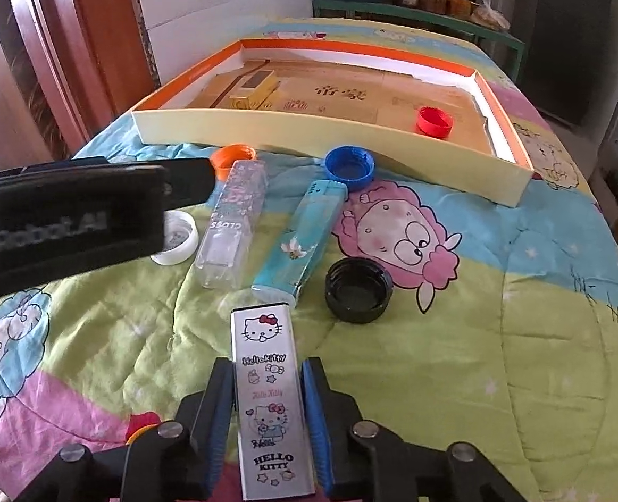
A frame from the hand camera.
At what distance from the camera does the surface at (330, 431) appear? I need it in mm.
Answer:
76
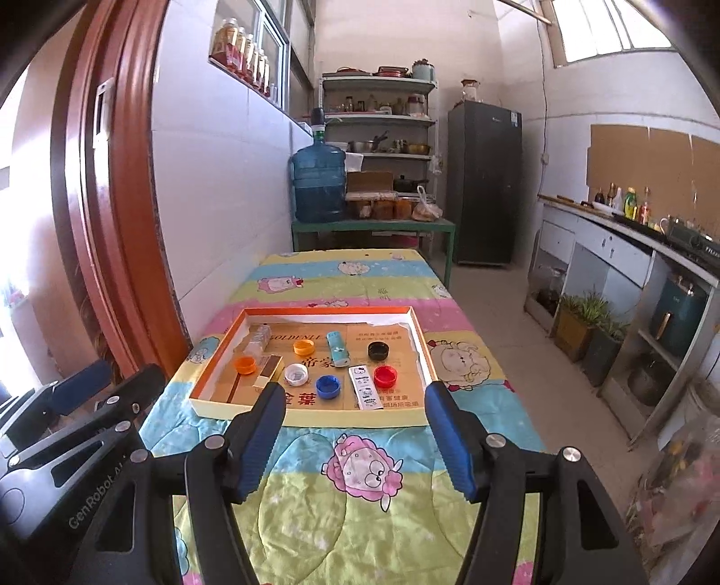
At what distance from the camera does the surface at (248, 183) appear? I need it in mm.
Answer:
699
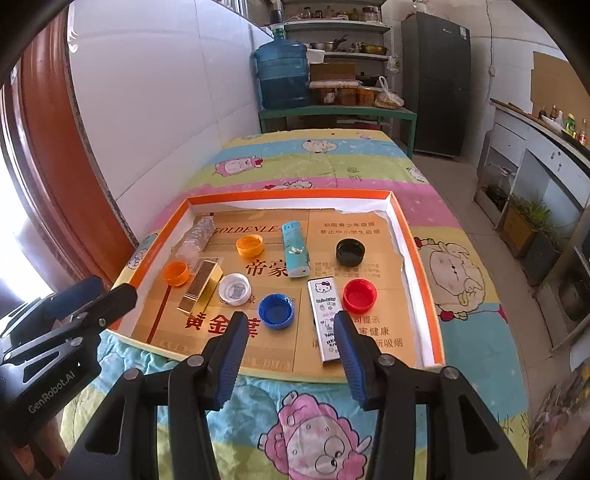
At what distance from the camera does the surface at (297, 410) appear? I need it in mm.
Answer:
142
